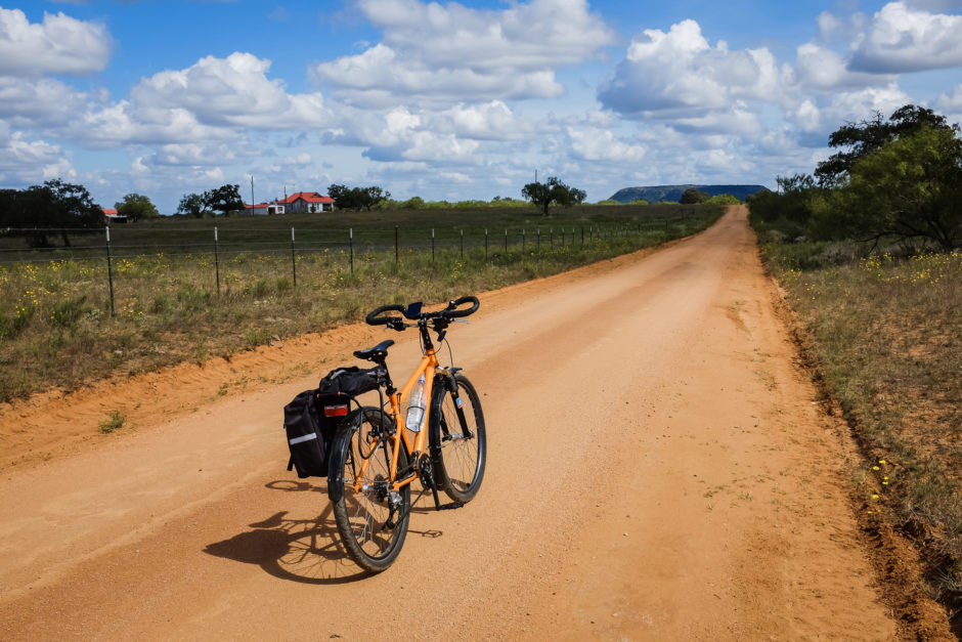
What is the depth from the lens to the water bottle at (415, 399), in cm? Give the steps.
Edges: (422, 373), (412, 431)
True span parallel to the image plane ≈ 38.1 cm
Span in the image = √((422 − 412)² + (431 − 373)²) = 59 px
Focal length ≈ 690 px
Depth = focal length × true span / span in the image = 690 × 38.1 / 59 = 445.6 cm
